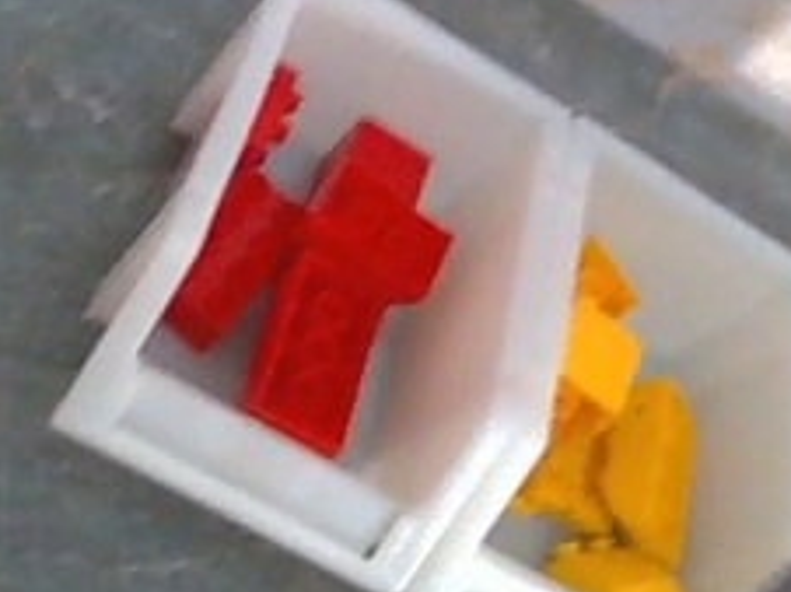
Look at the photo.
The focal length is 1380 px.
Sliding the yellow brick @ x=628, y=583 straight sideways out of the frame, which way is the shorter trip, right or left?

Right

Is the yellow brick @ x=628, y=583 less or more of a hazard to an arm working on the right side of the view than to one on the left?

More

Moving your eyes downward from the top of the picture, which do you hit first: the yellow brick @ x=628, y=583 or the yellow lego @ x=649, y=450?

The yellow lego

